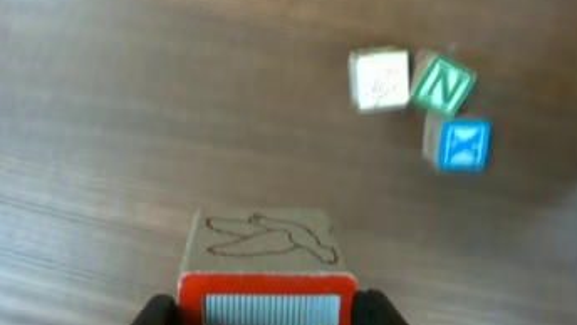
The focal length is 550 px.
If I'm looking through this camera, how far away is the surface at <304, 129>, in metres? It's 0.354 m away.
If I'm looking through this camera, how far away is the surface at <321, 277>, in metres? It's 0.089 m away.
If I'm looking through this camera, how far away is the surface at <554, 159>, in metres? It's 0.371 m away.
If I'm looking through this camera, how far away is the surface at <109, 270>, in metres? It's 0.377 m away.
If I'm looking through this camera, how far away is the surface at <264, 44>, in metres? It's 0.335 m away.
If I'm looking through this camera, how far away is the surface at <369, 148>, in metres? It's 0.361 m away.
